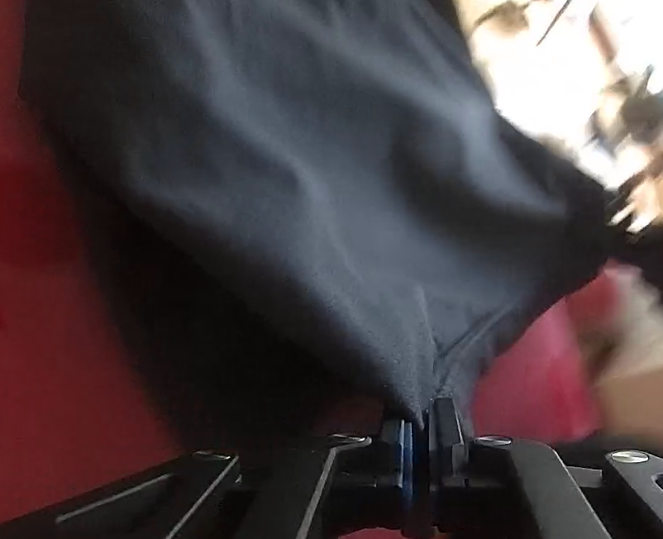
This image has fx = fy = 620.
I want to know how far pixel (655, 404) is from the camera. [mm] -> 1194 mm
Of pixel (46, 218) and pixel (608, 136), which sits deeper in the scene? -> pixel (608, 136)
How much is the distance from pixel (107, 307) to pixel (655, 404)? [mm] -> 1313 mm
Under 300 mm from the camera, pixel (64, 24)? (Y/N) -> Y
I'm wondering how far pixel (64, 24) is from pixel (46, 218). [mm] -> 55 mm
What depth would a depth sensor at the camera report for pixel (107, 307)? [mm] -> 163 mm
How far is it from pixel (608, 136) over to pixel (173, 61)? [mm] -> 1857 mm
